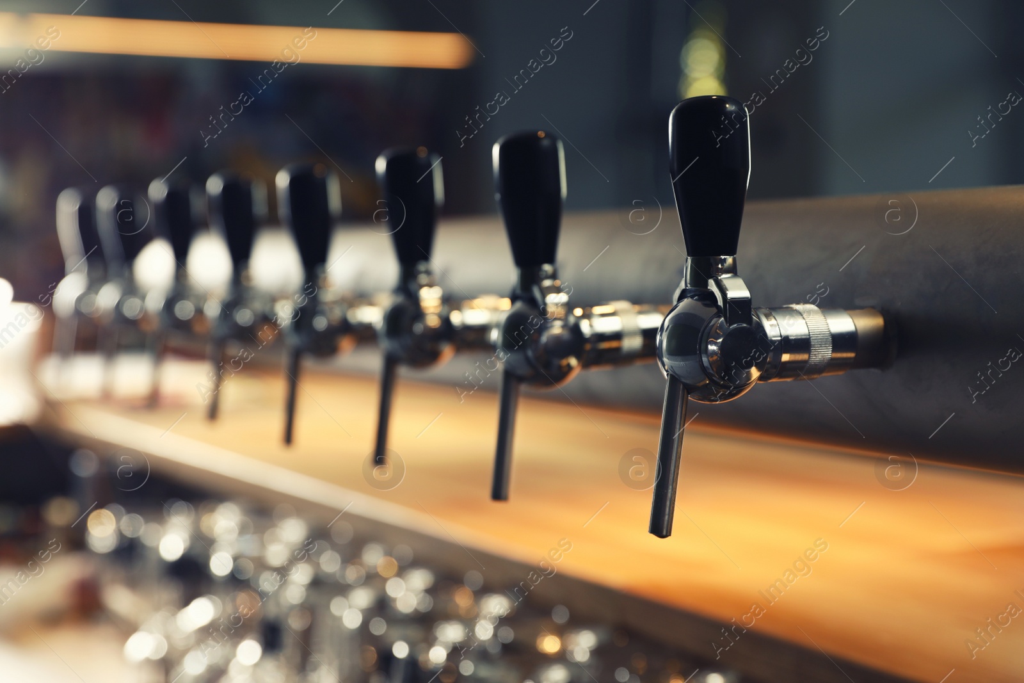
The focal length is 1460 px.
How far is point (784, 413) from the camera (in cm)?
93.8
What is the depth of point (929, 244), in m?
0.84
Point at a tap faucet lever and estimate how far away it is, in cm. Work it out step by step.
Location: (723, 301)
Endpoints: (671, 532), (717, 95)
Size in pixels = √((717 - 671)² + (532 - 95)²) = 439 px
Real size ≈ 22.9 cm
Depth = focal length × real size / size in pixels = 1460 × 22.9 / 439 = 76.2 cm
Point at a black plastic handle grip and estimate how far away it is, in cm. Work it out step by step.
Location: (710, 171)
Endpoints: (708, 95), (712, 255)
Size in pixels = √((712 - 708)² + (255 - 95)²) = 160 px
Real size ≈ 8.3 cm
Depth = focal length × real size / size in pixels = 1460 × 8.3 / 160 = 75.7 cm
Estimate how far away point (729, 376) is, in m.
0.75
